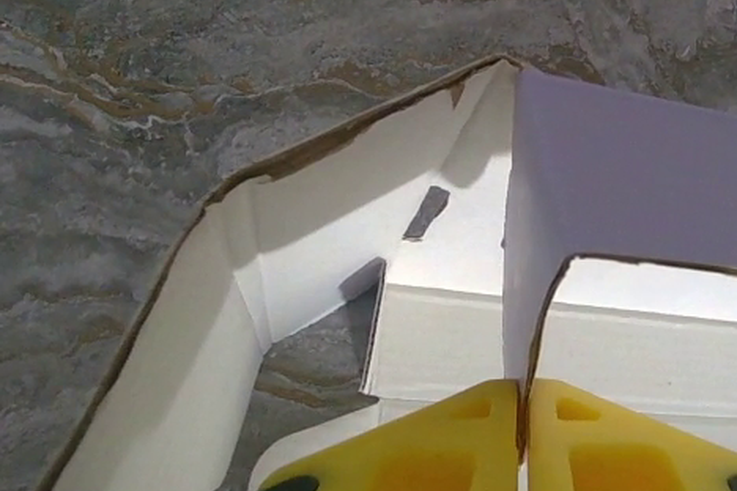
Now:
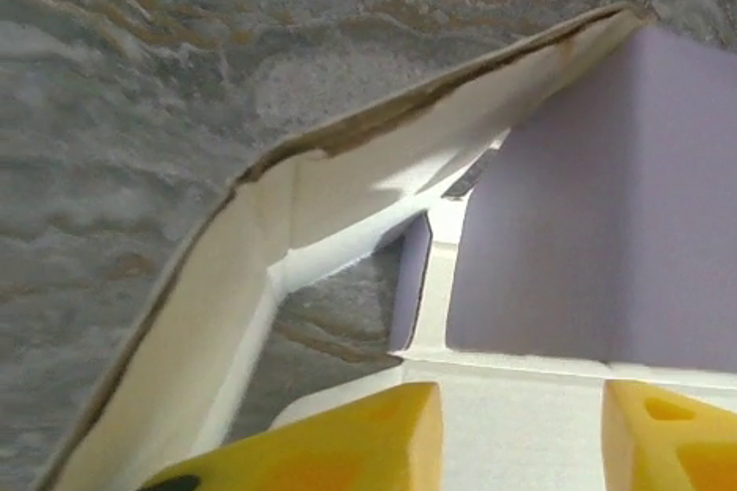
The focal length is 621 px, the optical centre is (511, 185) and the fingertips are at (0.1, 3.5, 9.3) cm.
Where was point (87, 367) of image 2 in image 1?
[62, 427]
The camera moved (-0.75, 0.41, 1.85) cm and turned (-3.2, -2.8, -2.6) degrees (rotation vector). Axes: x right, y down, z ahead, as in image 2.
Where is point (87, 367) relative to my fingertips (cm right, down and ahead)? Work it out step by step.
In image 1: (62, 427)
Lens distortion: small
Corrected for the turn = (62, 427) rotated by (3.2, 2.8, 2.6) degrees = (105, 362)
Shift in x = 105 - 87 = 18 px
Pixels from centre = 105 - 511 = -406 px
Depth = (focal length * move right - pixels from centre * move ahead) / shift = (621 * (-0.75) - (-406) * 1.85) / 18 = (-465.75 - (-751.1)) / 18 = 285.35 / 18 = 15.9 cm
Right of the camera: about -11.1 cm
Down from the camera: about 4.7 cm
Offset = (right, down, depth) - fingertips = (-11.1, 4.7, 15.9) - (0.1, 3.5, 9.3) = (-11.2, 1.2, 6.6) cm
Between the fingers? no
